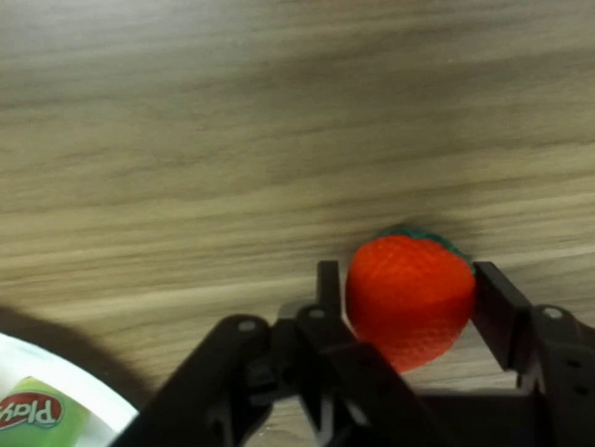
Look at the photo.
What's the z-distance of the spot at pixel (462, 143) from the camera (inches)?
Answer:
about 6 inches
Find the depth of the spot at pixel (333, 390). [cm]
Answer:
about 10 centimetres
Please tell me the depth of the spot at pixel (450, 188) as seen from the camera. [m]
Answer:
about 0.16 metres
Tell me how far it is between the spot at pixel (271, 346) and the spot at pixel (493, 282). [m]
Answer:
about 0.08 metres
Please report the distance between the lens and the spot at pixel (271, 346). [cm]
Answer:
about 12 centimetres
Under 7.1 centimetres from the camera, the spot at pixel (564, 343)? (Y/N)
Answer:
N
